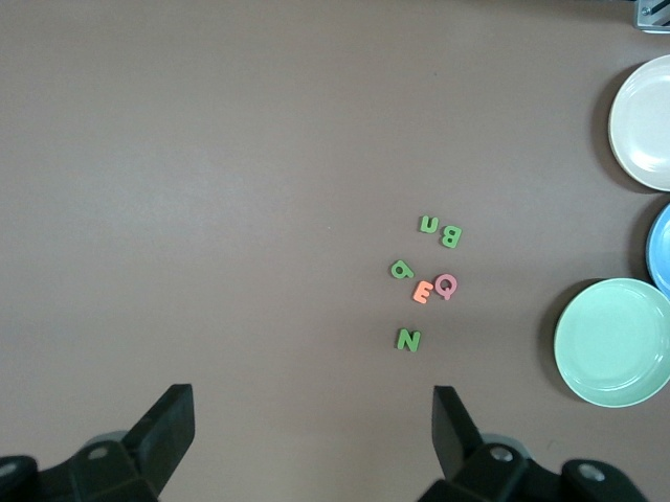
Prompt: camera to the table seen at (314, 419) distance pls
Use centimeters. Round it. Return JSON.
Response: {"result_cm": 62}

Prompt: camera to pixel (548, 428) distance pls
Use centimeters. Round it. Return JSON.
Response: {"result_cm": 64}

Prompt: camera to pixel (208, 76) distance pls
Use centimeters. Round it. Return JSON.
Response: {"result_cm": 59}

